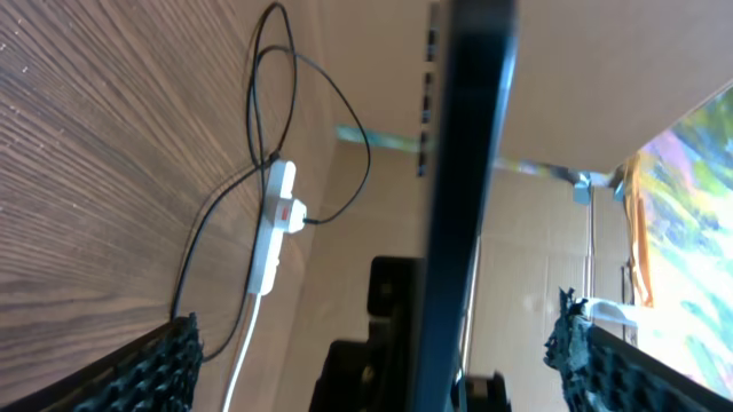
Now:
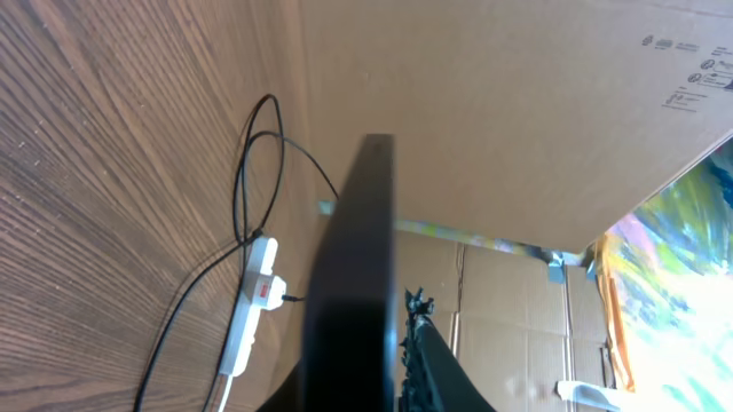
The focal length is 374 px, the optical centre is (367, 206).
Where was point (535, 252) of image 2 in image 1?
[561, 173]
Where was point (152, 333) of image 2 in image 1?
[178, 253]
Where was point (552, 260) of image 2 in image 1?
[579, 181]
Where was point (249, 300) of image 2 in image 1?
[270, 223]
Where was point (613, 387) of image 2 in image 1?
[631, 303]
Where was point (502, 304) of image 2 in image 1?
[523, 226]
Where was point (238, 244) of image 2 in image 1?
[255, 167]
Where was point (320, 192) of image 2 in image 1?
[337, 116]
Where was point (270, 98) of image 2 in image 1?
[278, 8]
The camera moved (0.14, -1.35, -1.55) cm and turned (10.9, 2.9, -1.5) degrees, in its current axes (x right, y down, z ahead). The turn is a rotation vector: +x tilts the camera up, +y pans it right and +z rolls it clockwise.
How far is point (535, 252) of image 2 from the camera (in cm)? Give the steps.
In image 1: (561, 173)
Lens distortion: small
With the camera's turn undone = (561, 173) rotated by (-10.9, -2.9, 1.5) degrees = (538, 249)
Shift in x = 538 − 535 = 3 px, too small to triangulate
Estimated depth ≈ 110.7 cm
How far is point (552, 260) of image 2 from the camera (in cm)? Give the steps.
In image 1: (579, 181)
Lens distortion: small
With the camera's turn undone = (579, 181) rotated by (-10.9, -2.9, 1.5) degrees = (556, 257)
Shift in x = 556 − 552 = 4 px, too small to triangulate
Estimated depth ≈ 109.7 cm
